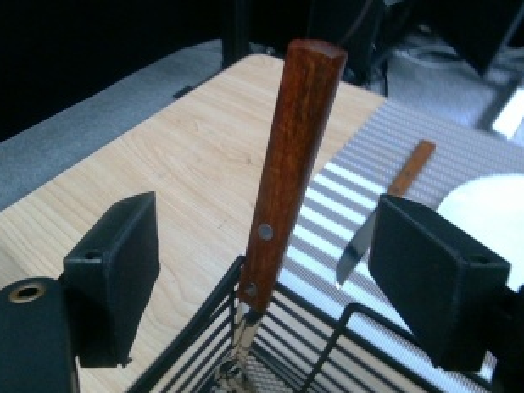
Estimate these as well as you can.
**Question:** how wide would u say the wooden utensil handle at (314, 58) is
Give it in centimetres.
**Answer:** Probably around 1.5 centimetres.

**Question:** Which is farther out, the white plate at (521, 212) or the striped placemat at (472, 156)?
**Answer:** The striped placemat is the more distant one.

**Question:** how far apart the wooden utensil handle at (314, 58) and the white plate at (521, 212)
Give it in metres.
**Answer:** That's roughly 0.336 metres.

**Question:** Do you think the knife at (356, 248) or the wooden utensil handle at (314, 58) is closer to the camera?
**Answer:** The nearer one is the wooden utensil handle.

